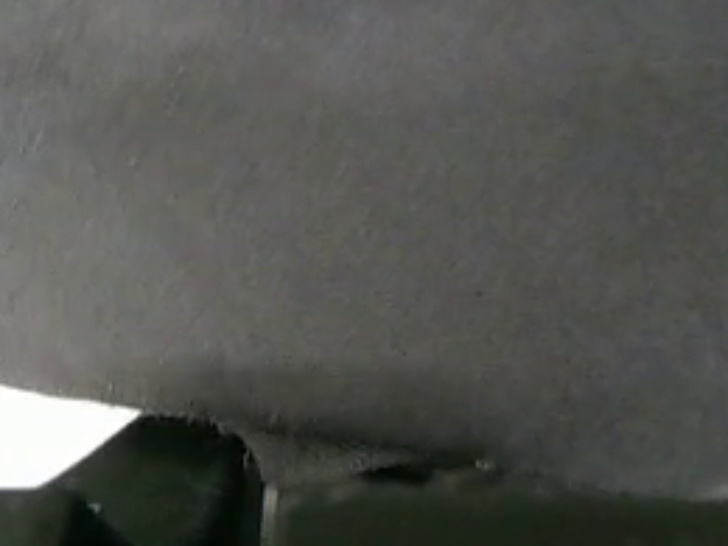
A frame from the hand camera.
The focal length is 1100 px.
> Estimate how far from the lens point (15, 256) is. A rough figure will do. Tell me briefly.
Close to 112 mm.
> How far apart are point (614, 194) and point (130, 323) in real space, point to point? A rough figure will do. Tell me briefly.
50 mm
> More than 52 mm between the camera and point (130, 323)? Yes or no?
Yes
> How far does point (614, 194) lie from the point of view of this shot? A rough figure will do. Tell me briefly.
About 107 mm from the camera.
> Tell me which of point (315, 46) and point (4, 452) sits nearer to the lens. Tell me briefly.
I'd say point (315, 46).
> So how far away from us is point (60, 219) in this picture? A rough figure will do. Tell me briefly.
The depth is 110 mm.
